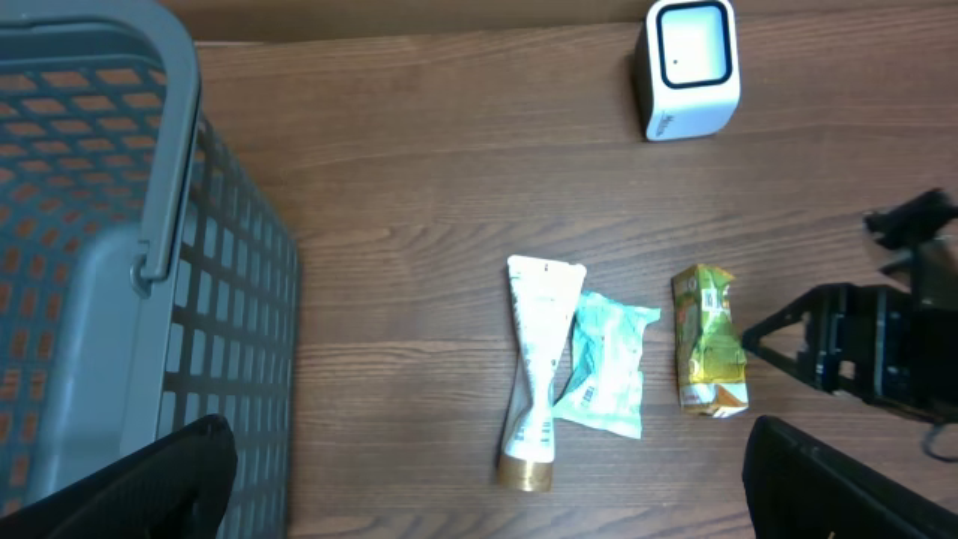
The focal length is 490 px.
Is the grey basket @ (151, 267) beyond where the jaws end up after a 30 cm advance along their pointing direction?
no
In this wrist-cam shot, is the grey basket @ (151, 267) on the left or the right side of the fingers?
That's left.
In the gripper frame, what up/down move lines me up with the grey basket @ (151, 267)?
You'd move 2.6 cm down.
